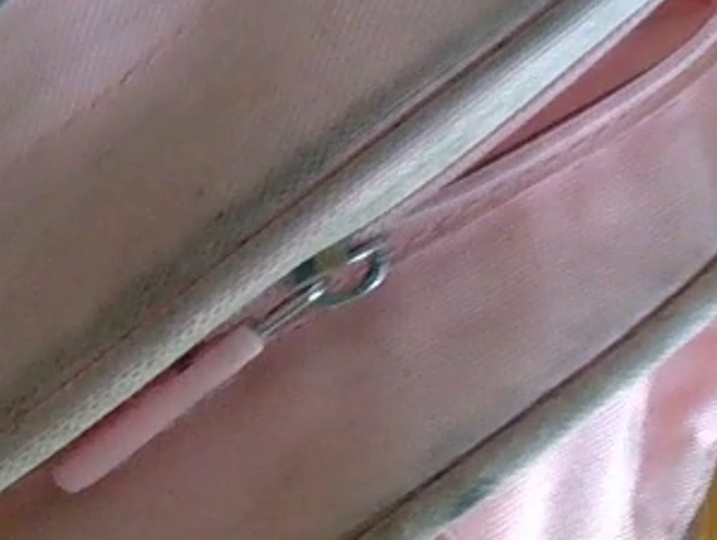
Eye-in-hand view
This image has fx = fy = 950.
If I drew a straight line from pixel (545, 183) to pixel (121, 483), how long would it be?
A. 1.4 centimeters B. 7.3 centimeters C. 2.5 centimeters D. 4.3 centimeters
B
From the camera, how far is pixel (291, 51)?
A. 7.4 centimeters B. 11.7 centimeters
B
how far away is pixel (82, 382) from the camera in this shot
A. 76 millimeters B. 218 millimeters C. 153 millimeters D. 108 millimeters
D
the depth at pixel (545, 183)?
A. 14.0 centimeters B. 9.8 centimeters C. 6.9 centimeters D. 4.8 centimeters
A
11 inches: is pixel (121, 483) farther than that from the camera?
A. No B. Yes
A
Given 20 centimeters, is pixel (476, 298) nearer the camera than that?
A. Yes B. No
A
